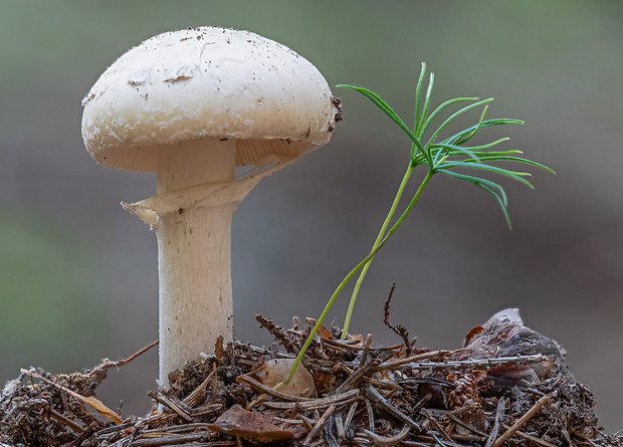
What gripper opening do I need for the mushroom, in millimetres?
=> I'd put it at 54mm.
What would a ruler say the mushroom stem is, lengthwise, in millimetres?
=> I'd put the mushroom stem at 59mm.
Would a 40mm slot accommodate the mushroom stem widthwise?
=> Yes.
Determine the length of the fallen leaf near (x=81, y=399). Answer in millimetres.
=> I'd say 27mm.
